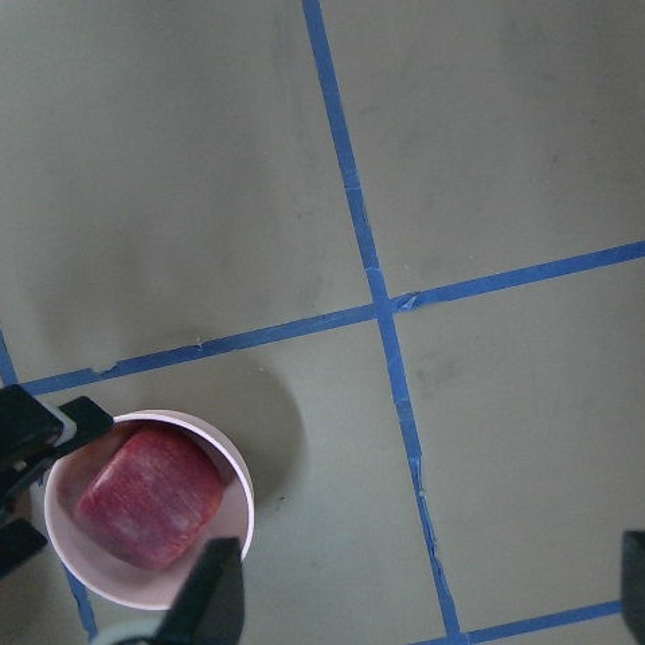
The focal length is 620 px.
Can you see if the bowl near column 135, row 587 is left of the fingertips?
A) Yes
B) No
A

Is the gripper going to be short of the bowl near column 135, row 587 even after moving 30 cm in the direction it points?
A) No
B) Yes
A

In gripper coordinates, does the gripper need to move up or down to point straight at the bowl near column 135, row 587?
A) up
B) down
B

